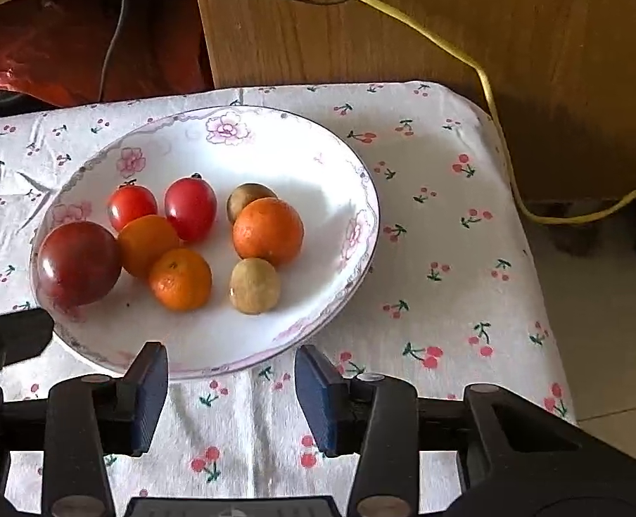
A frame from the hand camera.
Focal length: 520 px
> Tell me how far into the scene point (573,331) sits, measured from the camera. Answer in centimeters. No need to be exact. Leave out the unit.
53
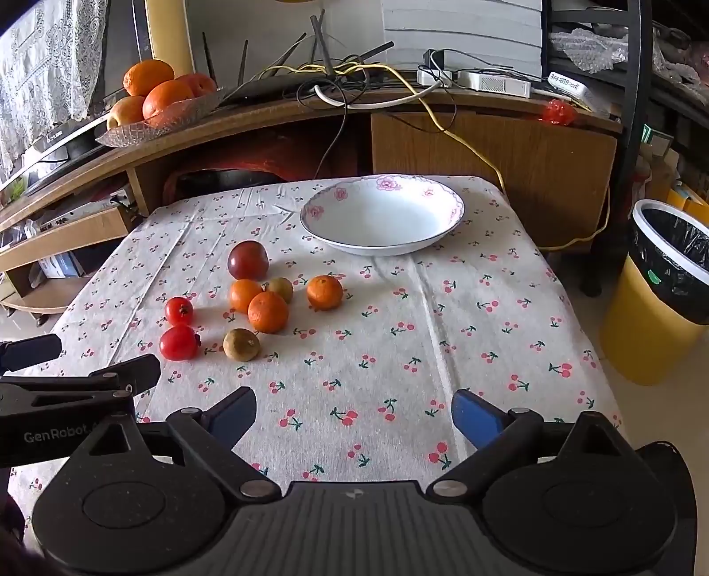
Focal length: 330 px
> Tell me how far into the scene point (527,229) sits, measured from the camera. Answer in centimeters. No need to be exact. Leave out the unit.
51
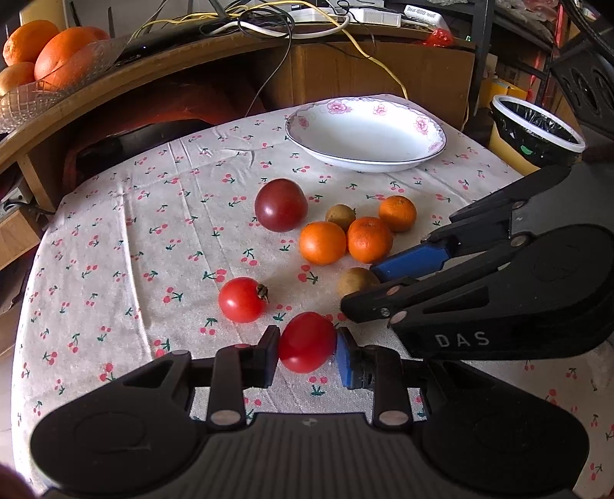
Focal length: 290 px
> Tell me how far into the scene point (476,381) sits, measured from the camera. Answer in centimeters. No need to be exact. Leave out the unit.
7
